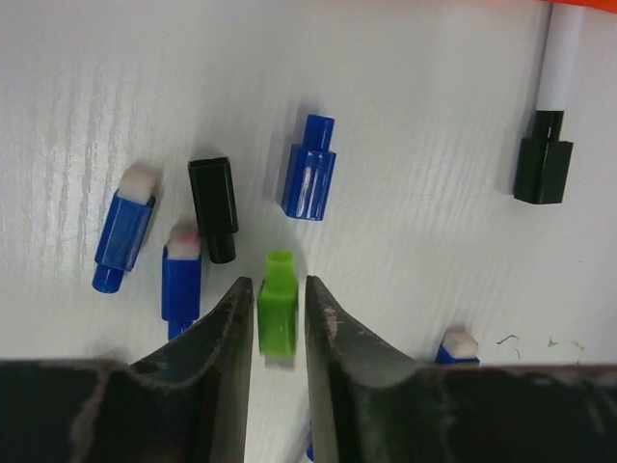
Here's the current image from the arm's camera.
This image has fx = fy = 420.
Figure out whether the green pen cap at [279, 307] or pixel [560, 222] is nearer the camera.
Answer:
The green pen cap at [279, 307]
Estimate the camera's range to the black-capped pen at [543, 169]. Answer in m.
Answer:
0.153 meters
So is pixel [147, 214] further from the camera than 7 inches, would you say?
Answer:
Nope
